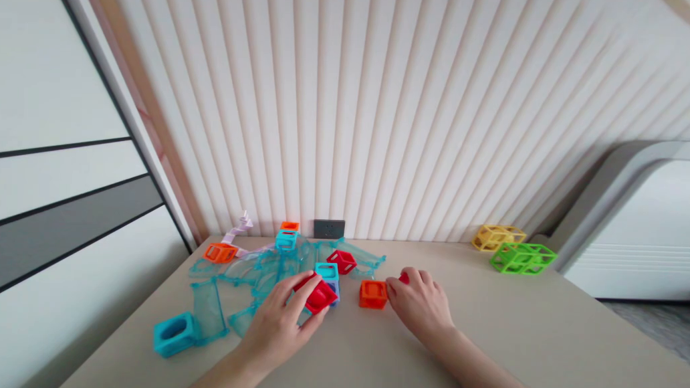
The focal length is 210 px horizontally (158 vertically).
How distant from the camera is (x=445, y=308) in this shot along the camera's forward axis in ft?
1.152

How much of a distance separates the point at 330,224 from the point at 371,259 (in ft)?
0.537

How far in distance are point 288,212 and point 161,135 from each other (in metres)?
0.368

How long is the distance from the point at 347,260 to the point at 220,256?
0.299 meters

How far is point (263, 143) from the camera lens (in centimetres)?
44.5

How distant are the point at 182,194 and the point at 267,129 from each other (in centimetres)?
34.0

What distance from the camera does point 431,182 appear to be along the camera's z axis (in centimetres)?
52.7

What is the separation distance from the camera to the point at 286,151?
0.460 metres

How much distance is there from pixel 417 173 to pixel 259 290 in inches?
18.90

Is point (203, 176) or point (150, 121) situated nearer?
point (150, 121)

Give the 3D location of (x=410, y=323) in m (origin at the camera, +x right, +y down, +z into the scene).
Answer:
(0.104, 0.273, 0.338)

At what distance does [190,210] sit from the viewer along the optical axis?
559 mm

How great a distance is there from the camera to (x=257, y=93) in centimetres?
38.3

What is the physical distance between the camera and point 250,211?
1.851 ft

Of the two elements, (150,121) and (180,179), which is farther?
(180,179)

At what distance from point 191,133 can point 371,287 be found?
1.859 feet

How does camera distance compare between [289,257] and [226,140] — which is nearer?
[226,140]

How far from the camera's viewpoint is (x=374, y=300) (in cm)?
39.9

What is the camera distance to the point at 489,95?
406mm

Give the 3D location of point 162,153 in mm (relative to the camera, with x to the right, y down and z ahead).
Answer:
(-423, -124, 455)

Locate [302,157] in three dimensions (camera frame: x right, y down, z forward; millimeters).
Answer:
(-99, -110, 472)
